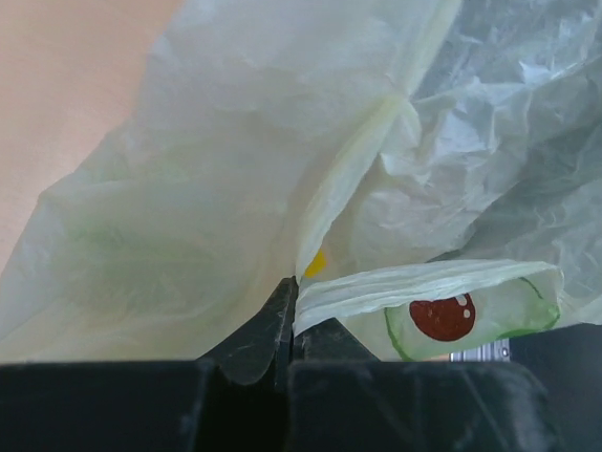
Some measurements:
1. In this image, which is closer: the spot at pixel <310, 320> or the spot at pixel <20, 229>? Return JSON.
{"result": "spot at pixel <310, 320>"}
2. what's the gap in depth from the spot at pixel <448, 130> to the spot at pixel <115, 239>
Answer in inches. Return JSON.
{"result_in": 2.8}
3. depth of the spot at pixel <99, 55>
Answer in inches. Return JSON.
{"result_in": 12.0}
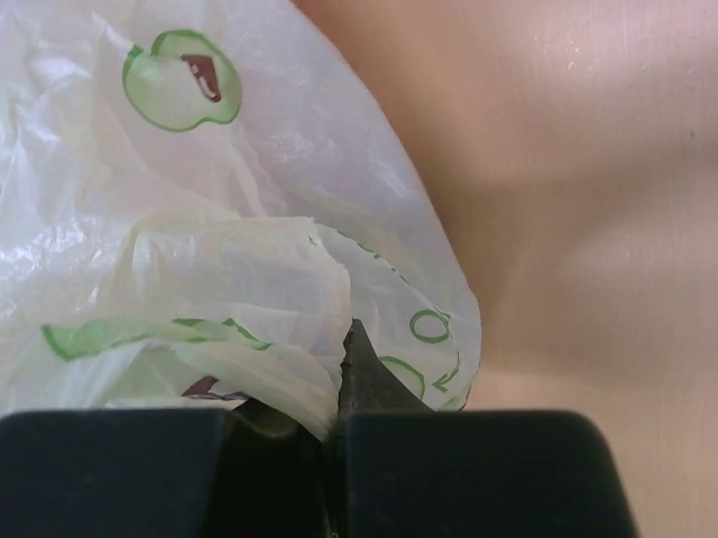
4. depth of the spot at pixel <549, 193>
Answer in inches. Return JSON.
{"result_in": 8.7}
